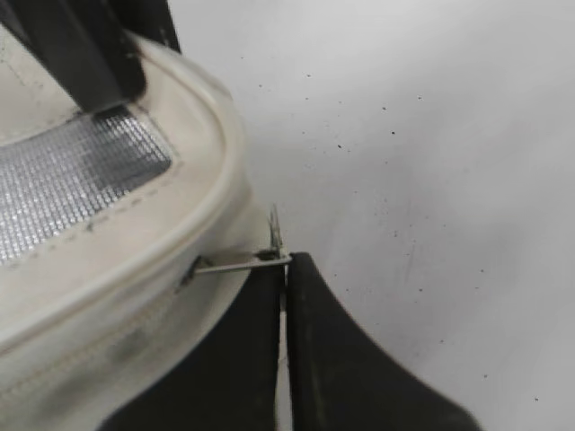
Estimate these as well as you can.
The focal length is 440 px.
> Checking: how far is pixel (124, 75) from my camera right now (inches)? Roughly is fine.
I'd estimate 4 inches.
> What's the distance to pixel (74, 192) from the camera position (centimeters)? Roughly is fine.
10 centimeters, roughly.
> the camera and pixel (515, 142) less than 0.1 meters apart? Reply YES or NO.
NO
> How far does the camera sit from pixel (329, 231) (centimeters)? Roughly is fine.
I'd estimate 21 centimeters.
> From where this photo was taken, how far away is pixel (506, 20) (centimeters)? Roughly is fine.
25 centimeters, roughly.
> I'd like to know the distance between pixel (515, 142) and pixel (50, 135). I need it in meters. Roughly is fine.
0.20 meters or so.
